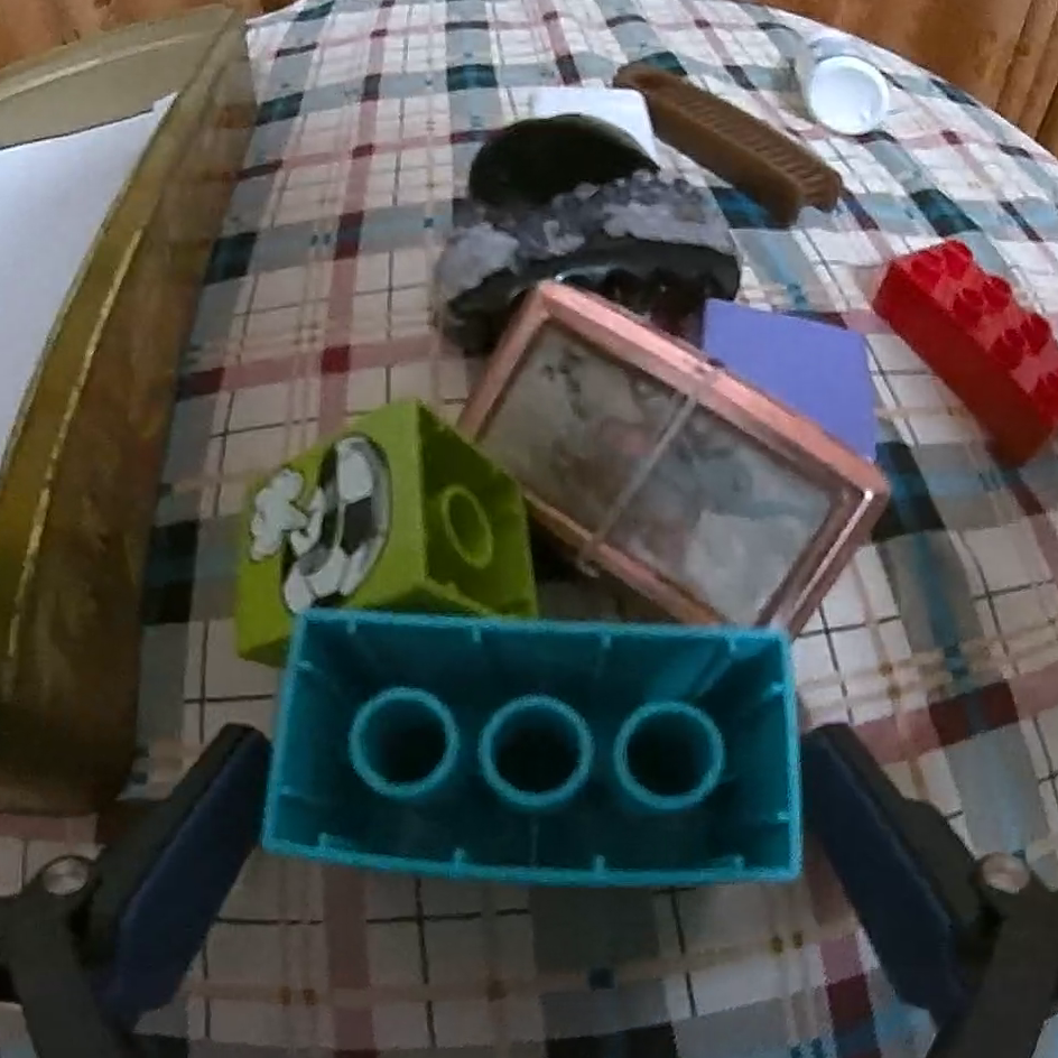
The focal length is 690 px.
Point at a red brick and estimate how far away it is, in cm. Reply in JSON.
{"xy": [985, 349], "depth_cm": 13.9}
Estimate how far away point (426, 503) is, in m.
0.098
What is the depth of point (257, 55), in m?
0.249
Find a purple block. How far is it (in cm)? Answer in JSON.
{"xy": [795, 377], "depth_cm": 13.0}
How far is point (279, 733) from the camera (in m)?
0.076
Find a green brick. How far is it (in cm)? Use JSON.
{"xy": [386, 539], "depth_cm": 8.8}
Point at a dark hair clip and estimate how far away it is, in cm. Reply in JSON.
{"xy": [587, 248], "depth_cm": 14.1}
